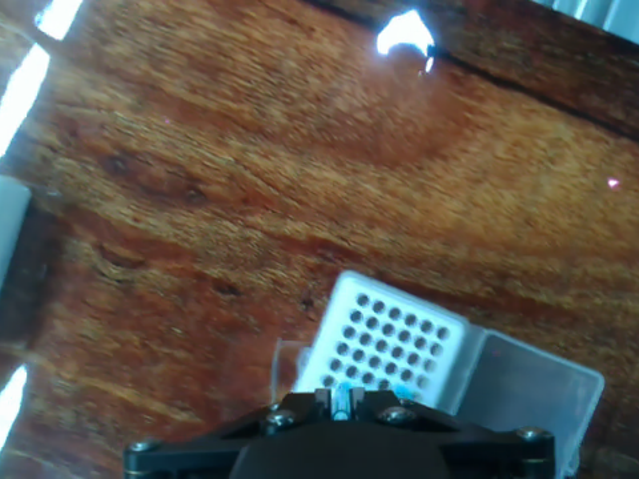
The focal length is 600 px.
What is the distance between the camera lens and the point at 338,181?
42.4 centimetres

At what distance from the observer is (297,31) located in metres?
0.428

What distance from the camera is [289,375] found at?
1.378 ft

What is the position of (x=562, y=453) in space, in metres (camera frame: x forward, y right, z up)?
(0.392, 0.160, -0.141)

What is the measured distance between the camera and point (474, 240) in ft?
1.379

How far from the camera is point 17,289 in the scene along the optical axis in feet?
1.397

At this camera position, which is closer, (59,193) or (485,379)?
(485,379)

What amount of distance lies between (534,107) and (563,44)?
0.164 feet

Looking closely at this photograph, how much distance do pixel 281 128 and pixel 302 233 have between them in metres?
0.076

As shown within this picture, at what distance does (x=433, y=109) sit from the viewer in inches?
16.68

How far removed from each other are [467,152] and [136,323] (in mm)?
261

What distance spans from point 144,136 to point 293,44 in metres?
0.123

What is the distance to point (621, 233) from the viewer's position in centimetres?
41.8

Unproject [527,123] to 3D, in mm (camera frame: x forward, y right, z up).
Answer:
(422, 149, 83)

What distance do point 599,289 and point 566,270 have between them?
0.027 metres

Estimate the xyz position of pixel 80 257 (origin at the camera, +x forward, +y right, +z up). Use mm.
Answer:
(426, -164, -12)

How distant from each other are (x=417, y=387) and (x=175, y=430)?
0.568ft

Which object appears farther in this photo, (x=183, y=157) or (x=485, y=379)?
(x=183, y=157)

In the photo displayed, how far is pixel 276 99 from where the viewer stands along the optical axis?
427mm

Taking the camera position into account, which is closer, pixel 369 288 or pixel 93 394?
pixel 369 288

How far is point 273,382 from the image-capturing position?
16.54 inches
